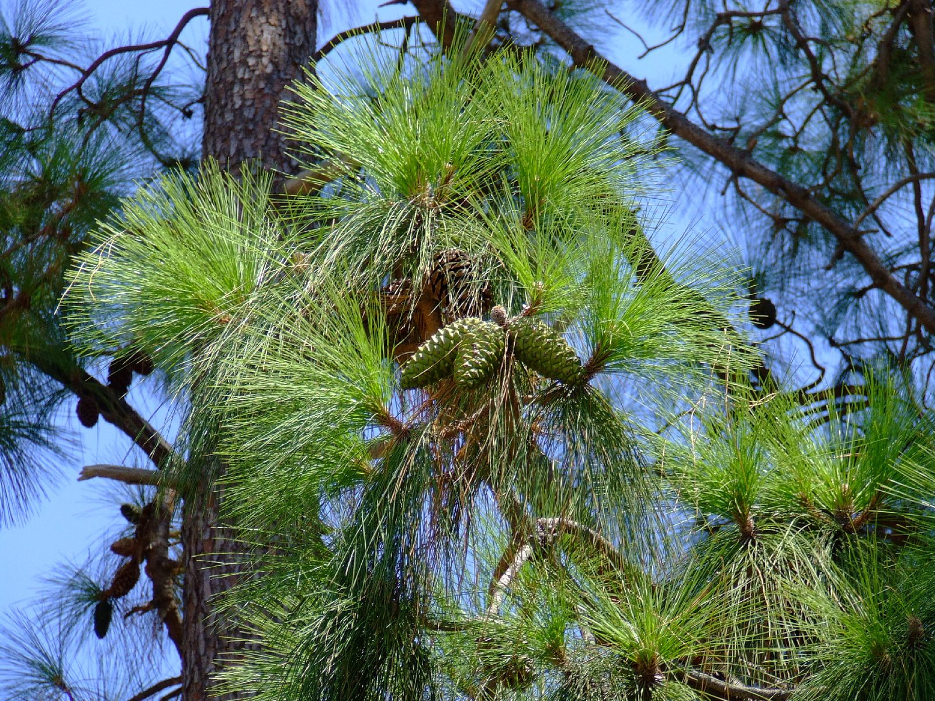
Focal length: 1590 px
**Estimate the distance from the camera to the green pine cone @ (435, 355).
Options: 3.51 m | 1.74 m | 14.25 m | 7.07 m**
1.74 m

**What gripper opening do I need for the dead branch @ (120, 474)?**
0.03 m.

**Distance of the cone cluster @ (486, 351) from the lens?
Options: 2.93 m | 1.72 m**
1.72 m

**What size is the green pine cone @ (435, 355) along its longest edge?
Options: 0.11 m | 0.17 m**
0.11 m

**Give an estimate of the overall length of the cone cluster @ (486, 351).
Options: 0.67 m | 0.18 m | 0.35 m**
0.18 m

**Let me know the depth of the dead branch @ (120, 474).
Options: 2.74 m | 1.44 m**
2.74 m

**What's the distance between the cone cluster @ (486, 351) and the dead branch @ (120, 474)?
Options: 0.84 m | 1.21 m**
1.21 m

